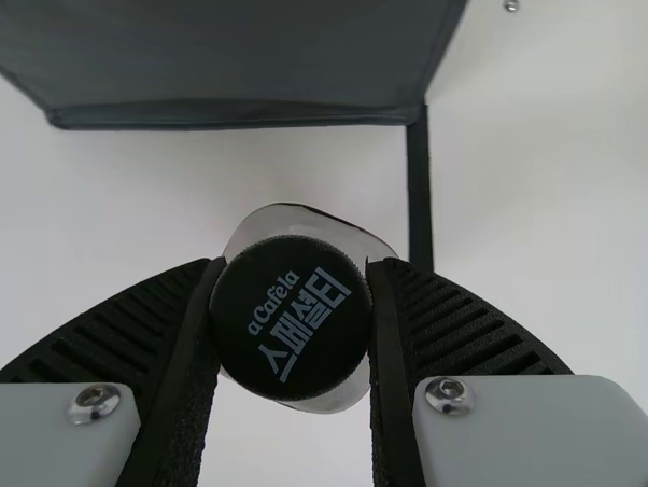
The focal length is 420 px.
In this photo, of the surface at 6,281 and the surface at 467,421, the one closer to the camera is the surface at 467,421.
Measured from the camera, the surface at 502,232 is thirty-three centimetres away.
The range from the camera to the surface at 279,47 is twenty-four centimetres.
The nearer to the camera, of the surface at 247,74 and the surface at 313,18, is the surface at 313,18.
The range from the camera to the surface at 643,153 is thirty-four centimetres.
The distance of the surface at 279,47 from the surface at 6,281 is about twenty-seven centimetres.
